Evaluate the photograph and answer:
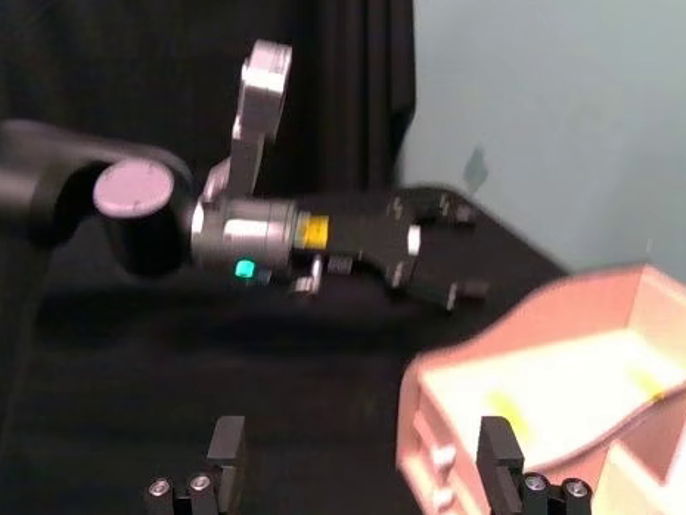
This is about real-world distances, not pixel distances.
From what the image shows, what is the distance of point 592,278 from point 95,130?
76.9 centimetres

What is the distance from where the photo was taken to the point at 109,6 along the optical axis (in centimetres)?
82.7

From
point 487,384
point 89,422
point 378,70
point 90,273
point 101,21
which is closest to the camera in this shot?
point 487,384

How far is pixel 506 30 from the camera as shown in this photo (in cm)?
75.3

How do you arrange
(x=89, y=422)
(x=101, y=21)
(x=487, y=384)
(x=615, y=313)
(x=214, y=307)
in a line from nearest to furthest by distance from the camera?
(x=487, y=384) → (x=615, y=313) → (x=89, y=422) → (x=214, y=307) → (x=101, y=21)

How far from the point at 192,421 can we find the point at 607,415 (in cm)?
30.1

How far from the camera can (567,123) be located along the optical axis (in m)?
0.673

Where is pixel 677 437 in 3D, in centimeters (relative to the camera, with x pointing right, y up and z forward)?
(18.3, -9.8, 31.8)

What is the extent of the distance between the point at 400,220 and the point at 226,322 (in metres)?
0.226

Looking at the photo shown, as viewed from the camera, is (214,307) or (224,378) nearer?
(224,378)

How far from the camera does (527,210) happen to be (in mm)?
769

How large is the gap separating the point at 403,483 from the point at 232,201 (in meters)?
0.238

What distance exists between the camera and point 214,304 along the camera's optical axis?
613 mm

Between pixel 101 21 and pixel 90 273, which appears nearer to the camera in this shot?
pixel 90 273

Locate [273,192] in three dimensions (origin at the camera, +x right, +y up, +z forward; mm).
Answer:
(-131, 122, 1091)

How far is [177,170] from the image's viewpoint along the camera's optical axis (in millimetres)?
457

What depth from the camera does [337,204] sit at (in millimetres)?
875

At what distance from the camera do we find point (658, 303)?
0.401m

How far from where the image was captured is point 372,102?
1028mm

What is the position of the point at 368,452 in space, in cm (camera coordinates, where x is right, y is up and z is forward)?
(1.9, -14.5, 43.4)

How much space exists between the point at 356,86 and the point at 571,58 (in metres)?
0.436

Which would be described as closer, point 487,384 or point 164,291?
point 487,384

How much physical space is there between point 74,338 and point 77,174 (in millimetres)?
188
